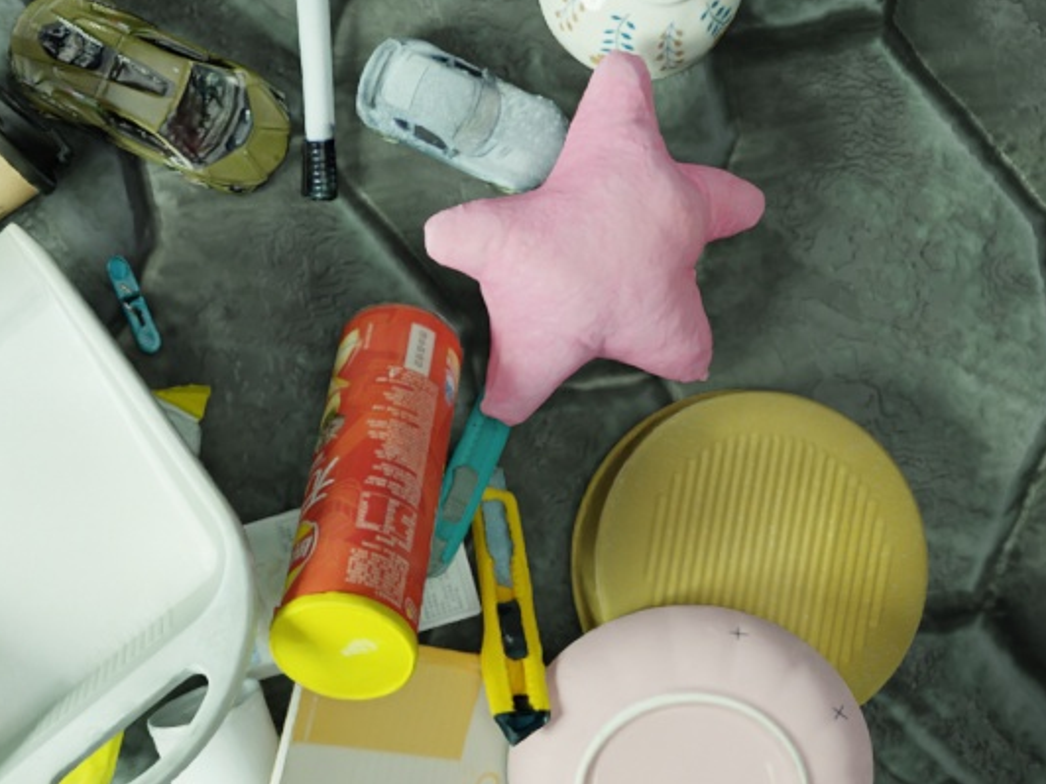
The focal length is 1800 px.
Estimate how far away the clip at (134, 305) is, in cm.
98.2
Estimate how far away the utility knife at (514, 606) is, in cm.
97.0
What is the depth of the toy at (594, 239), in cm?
96.9
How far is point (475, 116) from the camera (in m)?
0.96
